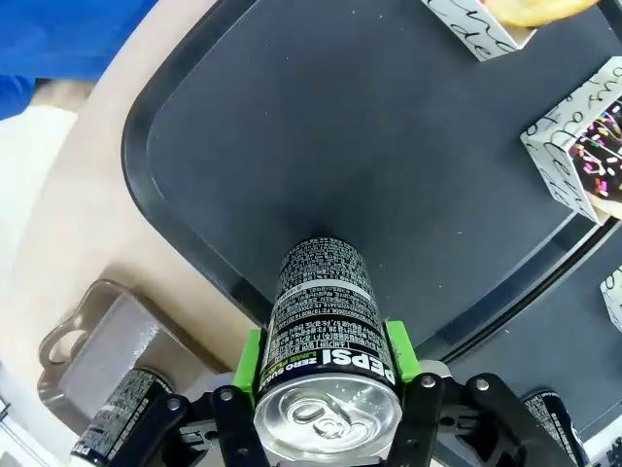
- Estimate the distance between the camera and the point at (206,179). In inches, please.
- Somewhere near 8.2 inches.
- Report the depth value at the point at (538,249). In inches, please.
- Estimated at 8.3 inches.
- Is the point at (155,90) less than 10 inches away from where the picture was taken?
- Yes.
- dist the point at (190,245) to the point at (146,215) (inches)?
- 1.5 inches or so.
